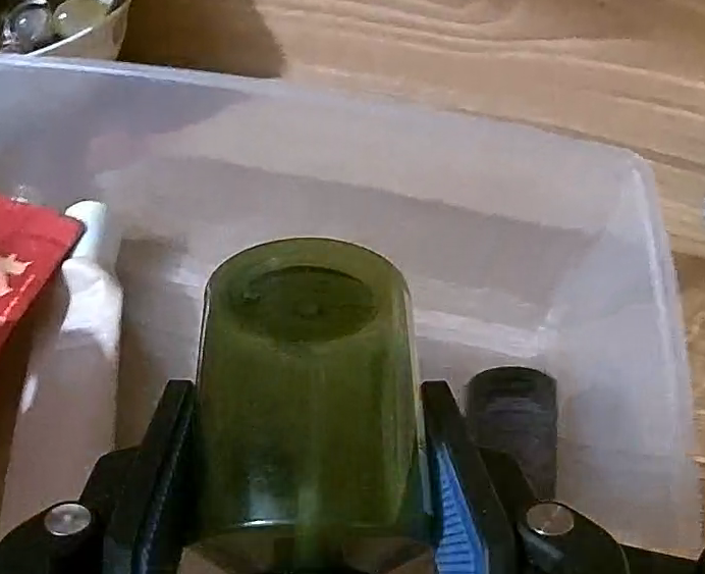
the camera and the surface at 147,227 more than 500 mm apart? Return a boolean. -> false
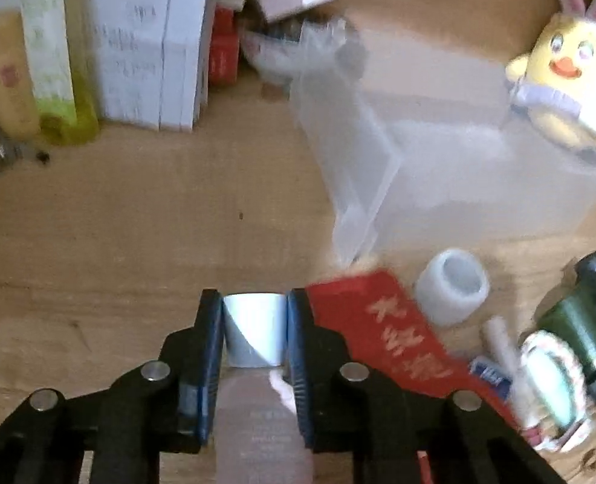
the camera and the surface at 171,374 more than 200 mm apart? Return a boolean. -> false
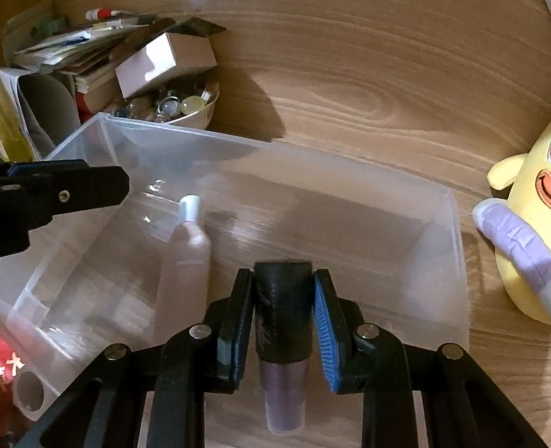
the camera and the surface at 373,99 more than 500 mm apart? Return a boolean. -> false
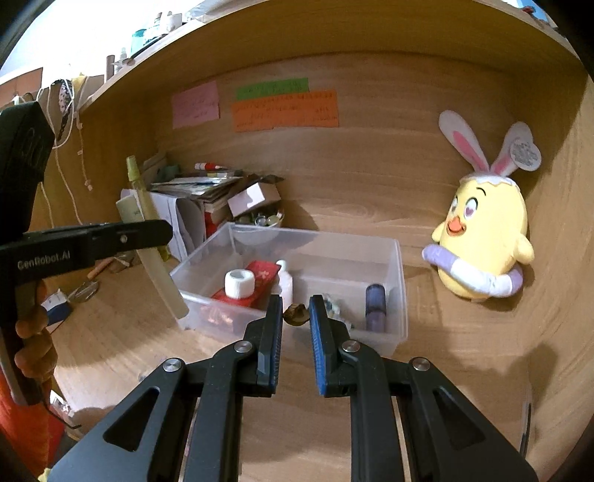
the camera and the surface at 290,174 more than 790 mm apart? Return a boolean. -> false
